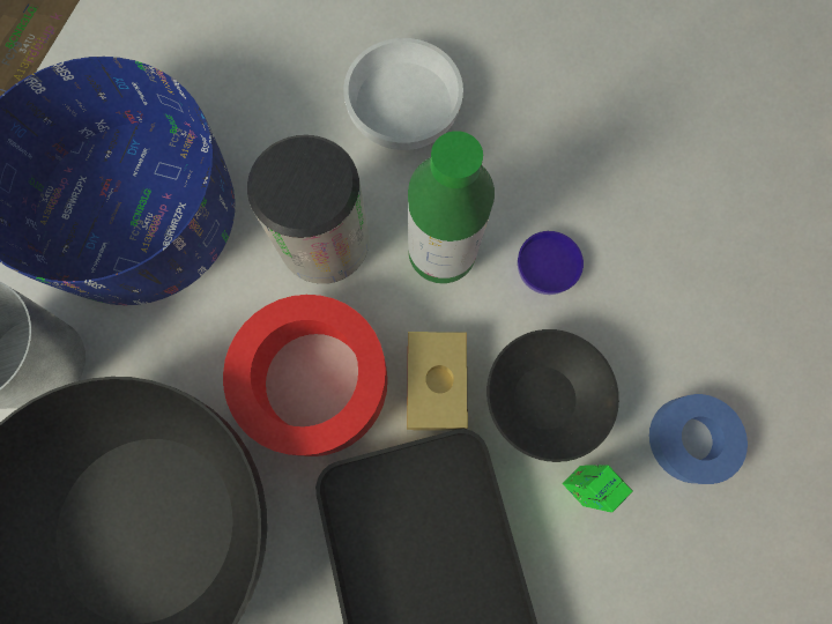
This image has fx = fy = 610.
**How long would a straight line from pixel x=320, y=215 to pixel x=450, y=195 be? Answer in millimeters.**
86

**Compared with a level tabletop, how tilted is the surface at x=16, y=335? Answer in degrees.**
0

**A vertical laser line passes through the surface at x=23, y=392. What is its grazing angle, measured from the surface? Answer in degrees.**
5

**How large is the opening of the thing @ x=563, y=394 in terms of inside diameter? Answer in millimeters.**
93

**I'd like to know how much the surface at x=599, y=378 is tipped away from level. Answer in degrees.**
50

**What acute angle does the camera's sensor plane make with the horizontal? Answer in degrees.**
14

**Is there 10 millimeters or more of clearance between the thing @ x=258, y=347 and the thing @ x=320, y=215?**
Yes.

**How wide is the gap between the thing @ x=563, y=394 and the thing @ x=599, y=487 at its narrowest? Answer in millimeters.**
8

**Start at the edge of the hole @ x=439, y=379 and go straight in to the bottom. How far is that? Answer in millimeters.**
14

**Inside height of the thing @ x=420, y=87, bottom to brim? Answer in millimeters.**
21

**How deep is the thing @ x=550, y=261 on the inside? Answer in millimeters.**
9

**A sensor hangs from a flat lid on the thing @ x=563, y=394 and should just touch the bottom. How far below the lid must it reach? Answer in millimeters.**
26

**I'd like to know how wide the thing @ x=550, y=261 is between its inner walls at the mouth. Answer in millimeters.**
50

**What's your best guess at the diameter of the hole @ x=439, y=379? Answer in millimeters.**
21

